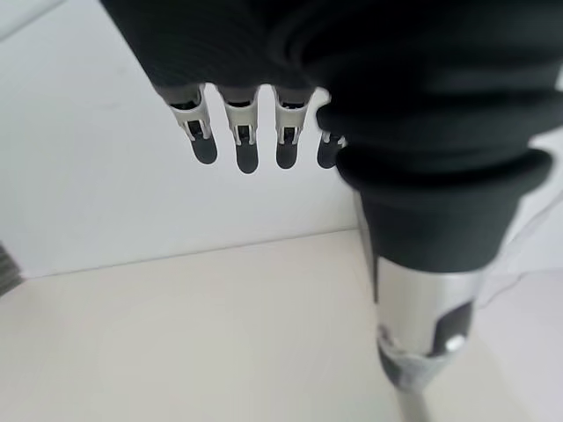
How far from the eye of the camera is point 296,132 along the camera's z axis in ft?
0.526

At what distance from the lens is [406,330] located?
72 mm

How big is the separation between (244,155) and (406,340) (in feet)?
0.432

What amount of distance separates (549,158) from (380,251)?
3.6 cm

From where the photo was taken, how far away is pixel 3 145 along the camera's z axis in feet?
1.561

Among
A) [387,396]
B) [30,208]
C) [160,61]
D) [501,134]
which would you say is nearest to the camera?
[501,134]

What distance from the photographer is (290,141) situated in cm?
16.8

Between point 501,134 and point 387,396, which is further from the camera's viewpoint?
point 387,396

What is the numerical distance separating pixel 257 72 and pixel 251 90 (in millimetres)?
27

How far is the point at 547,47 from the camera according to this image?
3.7 centimetres

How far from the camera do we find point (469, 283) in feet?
0.201

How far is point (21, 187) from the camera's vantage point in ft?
1.666

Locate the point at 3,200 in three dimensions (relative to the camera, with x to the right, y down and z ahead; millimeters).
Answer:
(-550, -48, 525)

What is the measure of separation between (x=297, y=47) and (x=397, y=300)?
61 millimetres

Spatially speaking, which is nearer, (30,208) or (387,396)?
(387,396)

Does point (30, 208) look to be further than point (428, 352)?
Yes

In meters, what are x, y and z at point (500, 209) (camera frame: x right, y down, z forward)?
(0.040, -0.003, 0.051)

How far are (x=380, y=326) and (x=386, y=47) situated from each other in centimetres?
7.0

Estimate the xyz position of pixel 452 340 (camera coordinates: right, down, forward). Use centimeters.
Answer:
(4.3, 3.0, 7.1)

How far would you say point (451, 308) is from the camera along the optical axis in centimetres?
6.4

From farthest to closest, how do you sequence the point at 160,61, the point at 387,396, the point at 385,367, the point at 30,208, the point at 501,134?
1. the point at 30,208
2. the point at 387,396
3. the point at 385,367
4. the point at 160,61
5. the point at 501,134

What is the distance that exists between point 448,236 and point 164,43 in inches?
2.86

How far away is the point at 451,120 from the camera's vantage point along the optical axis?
0.136ft
